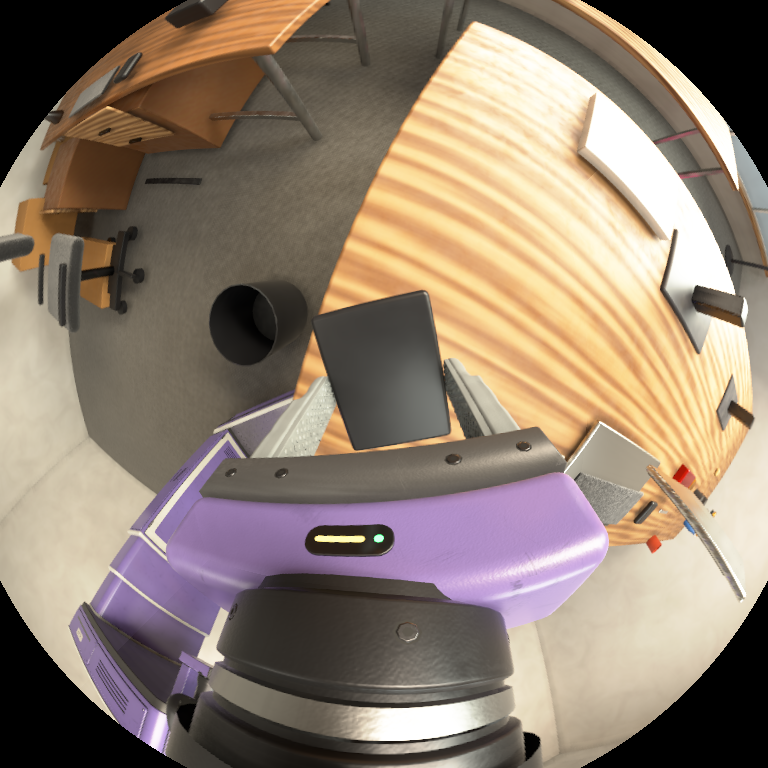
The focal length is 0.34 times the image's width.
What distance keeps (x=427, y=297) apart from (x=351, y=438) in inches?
4.63

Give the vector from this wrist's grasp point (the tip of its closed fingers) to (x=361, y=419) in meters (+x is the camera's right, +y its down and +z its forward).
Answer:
(-0.019, 0.027, 0.004)

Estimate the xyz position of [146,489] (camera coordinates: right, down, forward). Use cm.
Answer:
(-268.7, 119.3, 188.9)

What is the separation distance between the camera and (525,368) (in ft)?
1.425

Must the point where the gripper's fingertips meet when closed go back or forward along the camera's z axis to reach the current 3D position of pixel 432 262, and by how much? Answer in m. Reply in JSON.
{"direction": "forward", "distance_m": 0.188}

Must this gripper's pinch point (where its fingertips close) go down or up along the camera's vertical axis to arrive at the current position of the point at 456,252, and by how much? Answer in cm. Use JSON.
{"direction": "up", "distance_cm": 20.7}

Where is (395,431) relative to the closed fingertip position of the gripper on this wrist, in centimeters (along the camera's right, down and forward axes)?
(0.6, 3.6, 0.7)

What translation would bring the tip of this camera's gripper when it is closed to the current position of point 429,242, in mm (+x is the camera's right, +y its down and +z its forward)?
(69, -221, 176)

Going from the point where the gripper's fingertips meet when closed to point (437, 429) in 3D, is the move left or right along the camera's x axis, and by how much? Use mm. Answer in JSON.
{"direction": "right", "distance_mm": 38}

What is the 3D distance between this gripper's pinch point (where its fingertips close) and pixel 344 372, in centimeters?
3.2

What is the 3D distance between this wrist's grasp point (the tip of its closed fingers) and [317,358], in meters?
0.290

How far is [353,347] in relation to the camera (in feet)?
0.554

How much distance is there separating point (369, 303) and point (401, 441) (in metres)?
0.105

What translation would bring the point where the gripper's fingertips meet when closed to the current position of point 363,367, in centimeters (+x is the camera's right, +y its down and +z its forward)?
(-1.6, -1.0, -1.2)

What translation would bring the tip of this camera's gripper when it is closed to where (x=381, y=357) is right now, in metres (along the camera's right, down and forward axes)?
(-0.004, -0.017, -0.015)

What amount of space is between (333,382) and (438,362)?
7.3cm

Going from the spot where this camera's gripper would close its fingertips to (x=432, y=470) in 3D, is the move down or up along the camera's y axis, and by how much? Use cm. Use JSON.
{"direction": "down", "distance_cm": 2.3}

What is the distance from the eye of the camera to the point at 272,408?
3.778 feet

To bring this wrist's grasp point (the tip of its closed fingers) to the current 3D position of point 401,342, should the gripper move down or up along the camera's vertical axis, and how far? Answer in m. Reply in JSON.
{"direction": "up", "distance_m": 0.026}

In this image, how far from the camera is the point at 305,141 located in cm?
80.9
